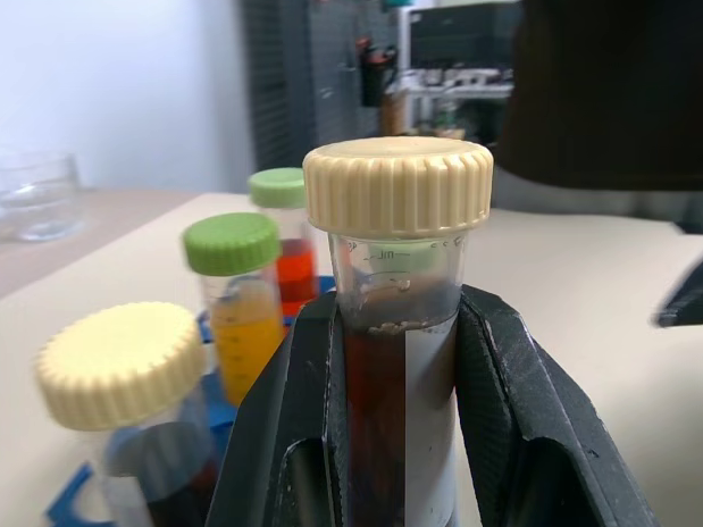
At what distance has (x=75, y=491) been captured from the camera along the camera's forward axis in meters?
0.186

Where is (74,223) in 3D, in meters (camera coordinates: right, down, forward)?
(-0.345, -0.050, 0.560)

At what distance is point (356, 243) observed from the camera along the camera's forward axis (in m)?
0.073

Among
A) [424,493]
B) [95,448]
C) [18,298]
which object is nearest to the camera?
[424,493]

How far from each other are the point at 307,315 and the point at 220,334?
109mm

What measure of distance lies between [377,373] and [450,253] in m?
0.025

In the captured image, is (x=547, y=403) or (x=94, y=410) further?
(x=94, y=410)

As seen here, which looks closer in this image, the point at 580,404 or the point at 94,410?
the point at 580,404

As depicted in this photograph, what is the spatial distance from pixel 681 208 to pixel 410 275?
22.38 inches

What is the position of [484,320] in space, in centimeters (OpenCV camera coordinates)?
(2.3, 1.0, 7.6)

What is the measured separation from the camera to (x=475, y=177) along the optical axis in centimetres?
7.0

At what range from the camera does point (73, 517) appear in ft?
0.562

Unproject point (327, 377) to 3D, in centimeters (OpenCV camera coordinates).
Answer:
(-0.3, 1.7, 6.7)

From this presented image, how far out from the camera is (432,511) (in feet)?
0.297

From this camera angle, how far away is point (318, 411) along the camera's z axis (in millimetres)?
61

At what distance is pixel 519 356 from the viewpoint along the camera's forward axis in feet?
0.222

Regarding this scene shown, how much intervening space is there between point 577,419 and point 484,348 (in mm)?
17

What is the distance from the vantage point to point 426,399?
0.267ft

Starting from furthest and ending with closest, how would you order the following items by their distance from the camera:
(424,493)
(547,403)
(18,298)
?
(18,298) > (424,493) > (547,403)

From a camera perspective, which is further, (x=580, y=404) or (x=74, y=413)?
(x=74, y=413)

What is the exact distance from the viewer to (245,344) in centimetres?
18.4

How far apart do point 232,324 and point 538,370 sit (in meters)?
0.135
